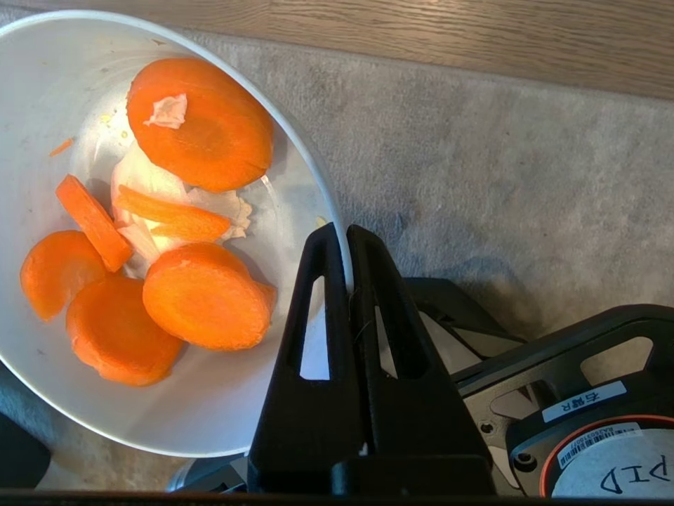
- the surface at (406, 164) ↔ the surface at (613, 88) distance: 11.7 inches
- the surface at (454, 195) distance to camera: 28.8 inches
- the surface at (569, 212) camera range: 28.1 inches
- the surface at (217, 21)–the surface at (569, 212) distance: 24.2 inches
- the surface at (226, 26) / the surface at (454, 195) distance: 17.4 inches
